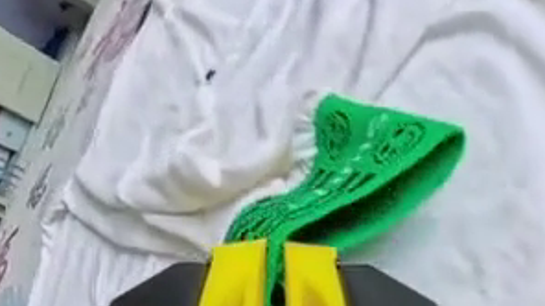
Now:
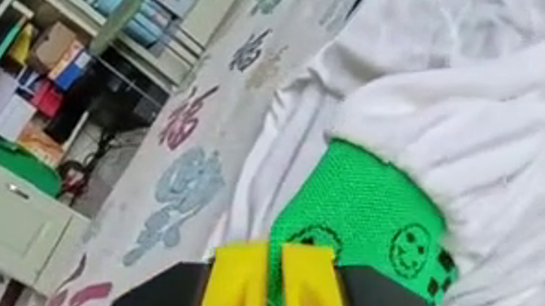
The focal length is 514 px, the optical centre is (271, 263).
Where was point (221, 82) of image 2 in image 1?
[21, 221]
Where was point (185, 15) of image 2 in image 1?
[20, 149]
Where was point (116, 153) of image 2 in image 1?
out of view
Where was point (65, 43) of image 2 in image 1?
out of view
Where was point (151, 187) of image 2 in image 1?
out of view
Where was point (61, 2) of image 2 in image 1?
out of view
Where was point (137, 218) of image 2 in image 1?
out of view
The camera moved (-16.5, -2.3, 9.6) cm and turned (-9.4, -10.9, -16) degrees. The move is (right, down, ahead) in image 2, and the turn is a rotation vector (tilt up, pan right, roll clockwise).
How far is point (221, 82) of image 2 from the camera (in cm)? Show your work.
In image 1: (21, 221)
Lens distortion: too large to triangulate
Depth ~ 93.0 cm
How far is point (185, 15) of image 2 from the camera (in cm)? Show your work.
In image 1: (20, 149)
Lens distortion: too large to triangulate
Depth ~ 301.7 cm
